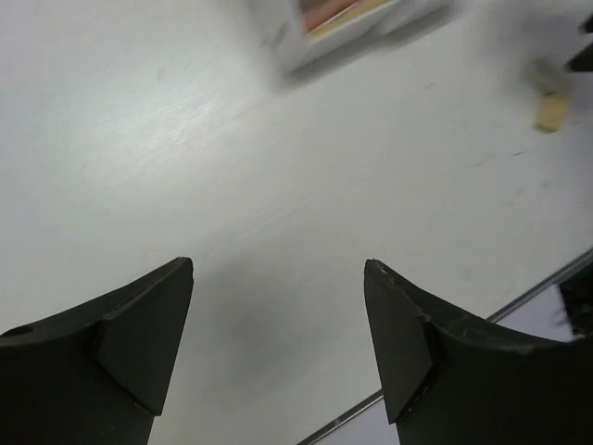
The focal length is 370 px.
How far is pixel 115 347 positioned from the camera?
87mm

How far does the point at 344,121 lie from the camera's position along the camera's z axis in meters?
0.335

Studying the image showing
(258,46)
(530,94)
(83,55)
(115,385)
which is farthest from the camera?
(530,94)

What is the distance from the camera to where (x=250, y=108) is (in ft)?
1.026

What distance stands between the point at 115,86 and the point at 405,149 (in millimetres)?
261

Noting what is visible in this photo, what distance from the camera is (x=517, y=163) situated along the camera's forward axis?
0.387 metres

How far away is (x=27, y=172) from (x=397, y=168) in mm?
314

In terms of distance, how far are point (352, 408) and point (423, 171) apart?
245mm

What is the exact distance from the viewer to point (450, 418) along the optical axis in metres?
0.070

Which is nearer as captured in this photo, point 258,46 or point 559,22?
point 258,46

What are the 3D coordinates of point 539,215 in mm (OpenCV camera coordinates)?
(277, -12, 399)

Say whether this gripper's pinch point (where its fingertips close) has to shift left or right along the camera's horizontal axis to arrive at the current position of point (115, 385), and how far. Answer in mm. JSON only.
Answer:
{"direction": "left", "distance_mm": 37}

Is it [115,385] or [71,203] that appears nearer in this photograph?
[115,385]

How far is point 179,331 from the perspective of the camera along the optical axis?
0.136 metres

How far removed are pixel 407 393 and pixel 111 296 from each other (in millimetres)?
83

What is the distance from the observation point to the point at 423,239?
364 millimetres

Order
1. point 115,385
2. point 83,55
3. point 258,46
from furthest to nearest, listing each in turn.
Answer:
1. point 258,46
2. point 83,55
3. point 115,385

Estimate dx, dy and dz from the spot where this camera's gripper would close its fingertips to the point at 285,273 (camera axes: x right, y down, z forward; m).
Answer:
(0.002, 0.027, 0.182)

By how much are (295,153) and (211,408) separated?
24.0cm

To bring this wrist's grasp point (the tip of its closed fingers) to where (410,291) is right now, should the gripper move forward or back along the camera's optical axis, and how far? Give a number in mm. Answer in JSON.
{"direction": "back", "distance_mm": 45}

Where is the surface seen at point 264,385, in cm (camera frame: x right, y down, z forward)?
(-2.3, 14.7, 33.4)

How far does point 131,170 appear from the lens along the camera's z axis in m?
0.292

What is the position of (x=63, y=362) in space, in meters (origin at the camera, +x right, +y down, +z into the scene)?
(-0.042, 0.025, 0.067)

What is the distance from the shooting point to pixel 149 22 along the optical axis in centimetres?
28.8

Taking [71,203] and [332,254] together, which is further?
[332,254]

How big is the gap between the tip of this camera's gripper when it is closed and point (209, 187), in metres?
0.178

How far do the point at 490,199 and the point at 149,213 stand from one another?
338 mm
